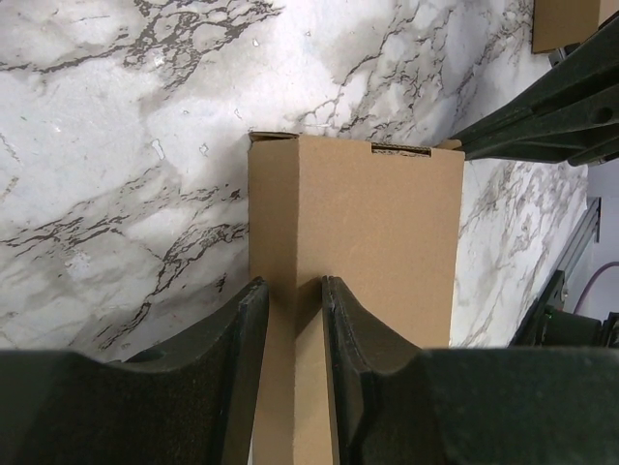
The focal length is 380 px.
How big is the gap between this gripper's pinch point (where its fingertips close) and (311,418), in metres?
0.056

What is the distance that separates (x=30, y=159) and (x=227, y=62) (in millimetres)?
74

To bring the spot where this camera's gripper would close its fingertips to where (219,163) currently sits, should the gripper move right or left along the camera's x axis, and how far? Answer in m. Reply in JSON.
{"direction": "left", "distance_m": 0.029}

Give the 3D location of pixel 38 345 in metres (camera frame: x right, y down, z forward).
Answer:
(-0.082, 0.032, 0.112)

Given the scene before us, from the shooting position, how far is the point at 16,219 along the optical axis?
10.4 centimetres

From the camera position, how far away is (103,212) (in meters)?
0.119

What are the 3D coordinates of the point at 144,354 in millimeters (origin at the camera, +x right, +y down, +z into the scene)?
(-34, 23, 75)

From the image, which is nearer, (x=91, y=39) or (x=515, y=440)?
(x=515, y=440)

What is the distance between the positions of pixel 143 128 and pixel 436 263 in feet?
0.516

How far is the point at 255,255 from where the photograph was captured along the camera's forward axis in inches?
6.15

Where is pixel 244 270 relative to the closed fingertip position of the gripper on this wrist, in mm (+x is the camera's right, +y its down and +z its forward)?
(-22, -4, 12)

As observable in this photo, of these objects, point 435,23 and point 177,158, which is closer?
point 177,158

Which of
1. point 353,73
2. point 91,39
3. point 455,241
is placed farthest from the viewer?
point 455,241

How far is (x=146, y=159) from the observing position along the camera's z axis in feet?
0.414

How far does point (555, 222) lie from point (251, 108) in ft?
1.629

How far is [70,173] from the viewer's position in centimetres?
11.1

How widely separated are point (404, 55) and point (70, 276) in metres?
0.201

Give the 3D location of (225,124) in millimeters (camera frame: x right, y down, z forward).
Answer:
(-33, -43, 145)

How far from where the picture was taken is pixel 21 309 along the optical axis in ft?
0.354

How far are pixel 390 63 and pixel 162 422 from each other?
209mm

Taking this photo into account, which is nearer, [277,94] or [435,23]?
[277,94]

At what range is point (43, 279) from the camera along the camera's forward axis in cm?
11.1

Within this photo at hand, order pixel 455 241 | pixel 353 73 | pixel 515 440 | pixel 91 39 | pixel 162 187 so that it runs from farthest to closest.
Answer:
pixel 455 241
pixel 353 73
pixel 162 187
pixel 91 39
pixel 515 440

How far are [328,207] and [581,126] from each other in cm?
15.3

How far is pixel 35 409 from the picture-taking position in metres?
0.030

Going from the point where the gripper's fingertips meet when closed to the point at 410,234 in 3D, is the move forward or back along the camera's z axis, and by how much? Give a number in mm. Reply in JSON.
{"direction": "forward", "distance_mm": 37}

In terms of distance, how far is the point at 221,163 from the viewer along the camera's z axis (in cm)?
14.6
